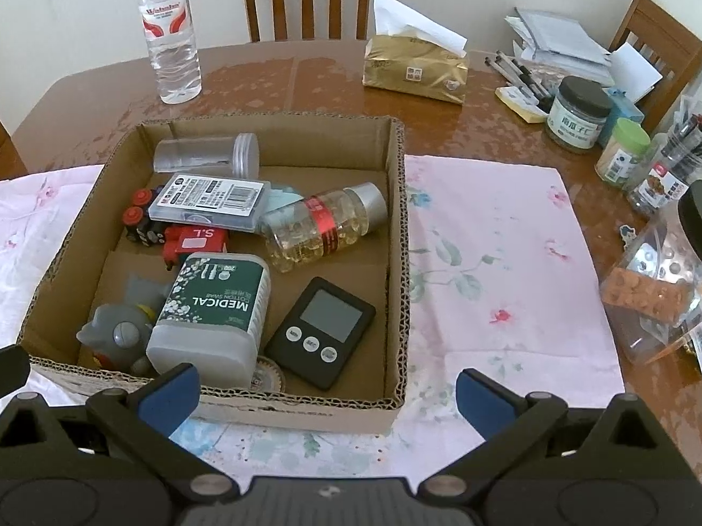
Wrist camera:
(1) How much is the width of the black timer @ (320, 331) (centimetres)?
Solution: 5 cm.
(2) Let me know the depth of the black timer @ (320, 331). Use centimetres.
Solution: 27 cm.
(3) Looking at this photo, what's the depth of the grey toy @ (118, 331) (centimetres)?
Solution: 22 cm.
